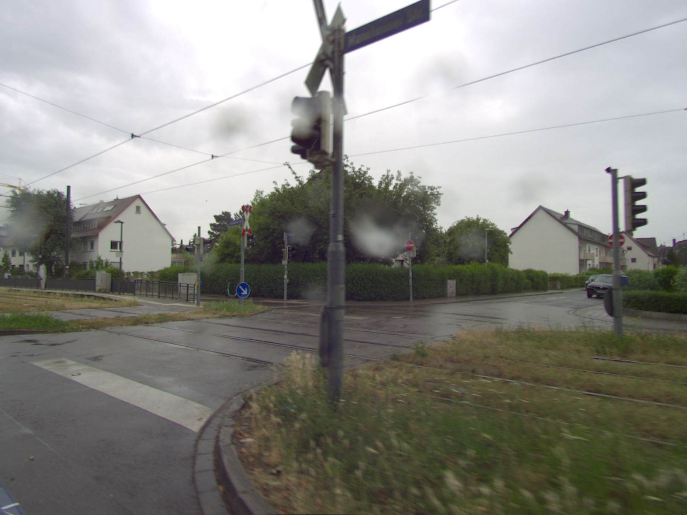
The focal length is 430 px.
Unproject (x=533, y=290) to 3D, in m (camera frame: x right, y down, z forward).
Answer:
(16.62, 2.83, 38.89)

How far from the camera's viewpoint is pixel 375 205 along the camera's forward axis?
78.6 ft

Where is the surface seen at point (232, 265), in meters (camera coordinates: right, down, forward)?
(-7.68, 0.53, 29.30)

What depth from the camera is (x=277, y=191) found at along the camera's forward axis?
27357 mm

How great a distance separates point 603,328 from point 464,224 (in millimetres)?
31631

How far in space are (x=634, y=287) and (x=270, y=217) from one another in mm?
19701

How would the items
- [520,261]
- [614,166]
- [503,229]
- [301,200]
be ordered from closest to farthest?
[614,166]
[301,200]
[503,229]
[520,261]

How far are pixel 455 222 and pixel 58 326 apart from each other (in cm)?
3507

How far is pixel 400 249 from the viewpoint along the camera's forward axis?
27.4 metres

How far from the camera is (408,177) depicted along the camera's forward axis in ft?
83.9

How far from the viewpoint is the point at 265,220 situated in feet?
89.1

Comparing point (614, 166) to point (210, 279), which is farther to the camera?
point (210, 279)

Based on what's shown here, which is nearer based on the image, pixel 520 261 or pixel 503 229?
pixel 503 229

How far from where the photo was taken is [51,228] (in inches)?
2009

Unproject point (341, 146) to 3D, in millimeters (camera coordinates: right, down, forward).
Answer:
(-21, -1035, 4104)

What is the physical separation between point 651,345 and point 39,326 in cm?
1354

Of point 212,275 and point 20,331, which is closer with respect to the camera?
point 20,331

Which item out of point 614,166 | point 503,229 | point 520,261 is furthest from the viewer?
point 520,261

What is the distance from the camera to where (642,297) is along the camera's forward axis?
17.5 m

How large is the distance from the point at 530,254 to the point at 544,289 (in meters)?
31.3

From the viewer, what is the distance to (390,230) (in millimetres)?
25431

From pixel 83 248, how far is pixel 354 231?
4872cm

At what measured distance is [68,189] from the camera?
153 feet
